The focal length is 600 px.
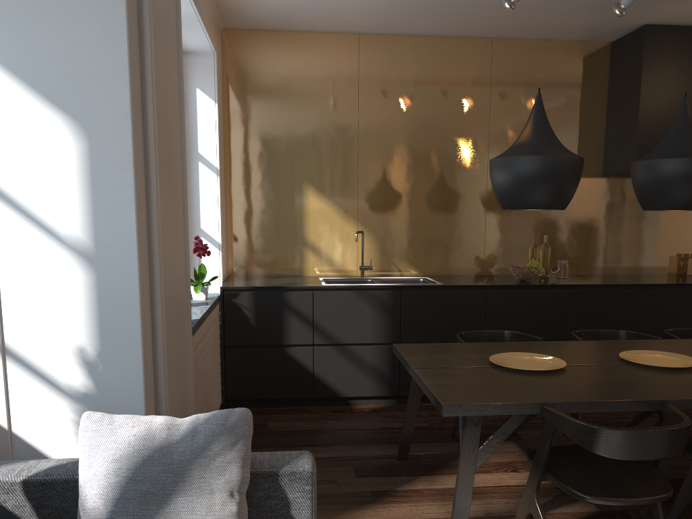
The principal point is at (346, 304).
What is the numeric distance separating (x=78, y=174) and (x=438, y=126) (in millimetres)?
3466

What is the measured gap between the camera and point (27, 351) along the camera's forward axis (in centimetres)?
200

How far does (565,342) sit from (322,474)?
1537 millimetres

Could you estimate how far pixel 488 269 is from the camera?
5.04 meters

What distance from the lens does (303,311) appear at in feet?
13.9

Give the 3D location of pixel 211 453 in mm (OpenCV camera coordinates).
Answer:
(-361, 402, 1608)

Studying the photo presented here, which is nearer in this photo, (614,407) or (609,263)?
(614,407)

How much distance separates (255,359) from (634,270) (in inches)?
132

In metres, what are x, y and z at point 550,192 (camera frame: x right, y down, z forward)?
(0.88, -0.48, 2.57)

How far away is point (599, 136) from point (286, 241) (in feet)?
8.96

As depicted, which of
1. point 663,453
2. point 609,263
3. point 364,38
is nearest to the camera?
point 663,453

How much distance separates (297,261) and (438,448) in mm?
2009

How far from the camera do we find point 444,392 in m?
2.41

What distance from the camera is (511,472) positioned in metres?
3.25

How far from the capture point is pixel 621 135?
472 centimetres

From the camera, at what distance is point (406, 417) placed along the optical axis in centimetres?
333

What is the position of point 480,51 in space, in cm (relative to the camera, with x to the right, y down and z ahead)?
(108, -202, 477)

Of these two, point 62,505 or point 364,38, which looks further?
point 364,38

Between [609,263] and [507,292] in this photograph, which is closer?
[507,292]

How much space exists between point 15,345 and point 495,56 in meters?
4.19

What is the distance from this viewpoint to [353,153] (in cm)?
479

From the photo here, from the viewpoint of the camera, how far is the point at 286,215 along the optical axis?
4.82 m

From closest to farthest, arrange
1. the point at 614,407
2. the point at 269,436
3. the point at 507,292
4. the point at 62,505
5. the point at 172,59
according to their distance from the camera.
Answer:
the point at 62,505 → the point at 614,407 → the point at 172,59 → the point at 269,436 → the point at 507,292
